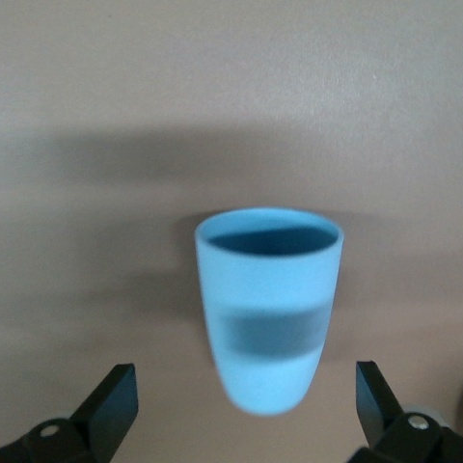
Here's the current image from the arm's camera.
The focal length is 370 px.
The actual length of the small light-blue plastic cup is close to 5.0 inches.
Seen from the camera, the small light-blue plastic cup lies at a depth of 7.2 inches.
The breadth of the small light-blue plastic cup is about 2.9 inches.
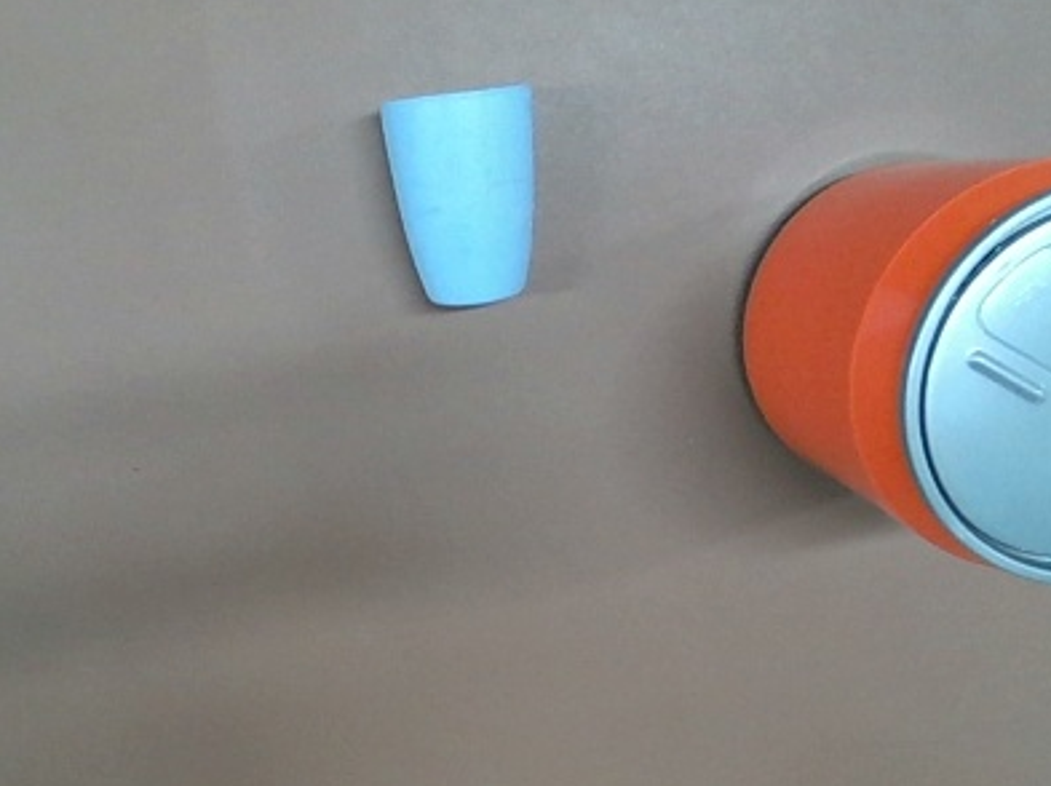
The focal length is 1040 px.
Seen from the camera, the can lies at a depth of 15.6 inches.
